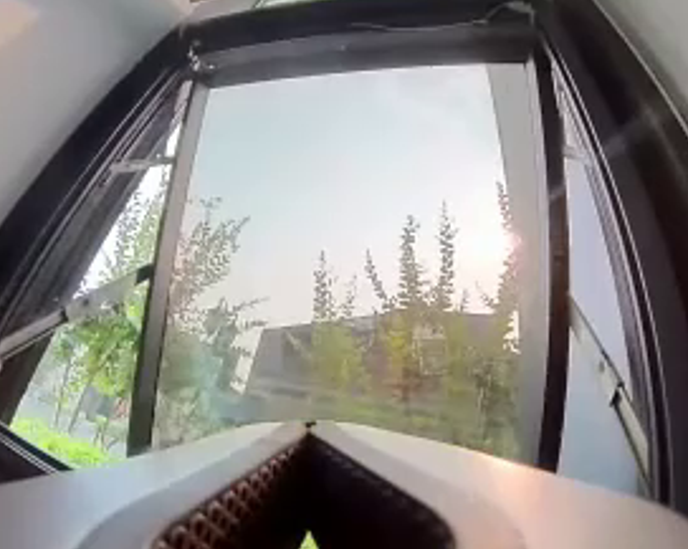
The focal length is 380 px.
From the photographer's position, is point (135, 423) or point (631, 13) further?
point (135, 423)

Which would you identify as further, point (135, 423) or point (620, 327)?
point (135, 423)

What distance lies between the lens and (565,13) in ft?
1.56

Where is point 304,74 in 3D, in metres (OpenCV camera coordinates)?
(-0.073, -0.393, 0.694)

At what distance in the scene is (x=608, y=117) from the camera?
0.35 m

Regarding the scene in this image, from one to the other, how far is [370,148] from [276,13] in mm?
320

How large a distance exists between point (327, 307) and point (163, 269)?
12.72 inches

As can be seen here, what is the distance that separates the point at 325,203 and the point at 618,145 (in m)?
0.44

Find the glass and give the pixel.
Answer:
(347, 249)

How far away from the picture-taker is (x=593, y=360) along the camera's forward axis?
0.39m

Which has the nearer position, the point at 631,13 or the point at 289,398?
the point at 631,13

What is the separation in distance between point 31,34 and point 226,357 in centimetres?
59.2

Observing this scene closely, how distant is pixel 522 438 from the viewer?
51.1 centimetres

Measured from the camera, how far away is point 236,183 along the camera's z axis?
691mm

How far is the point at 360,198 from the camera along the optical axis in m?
0.63

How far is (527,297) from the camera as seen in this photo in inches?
21.76

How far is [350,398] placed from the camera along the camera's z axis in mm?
586

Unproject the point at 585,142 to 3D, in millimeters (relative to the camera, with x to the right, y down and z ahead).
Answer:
(270, -140, 379)
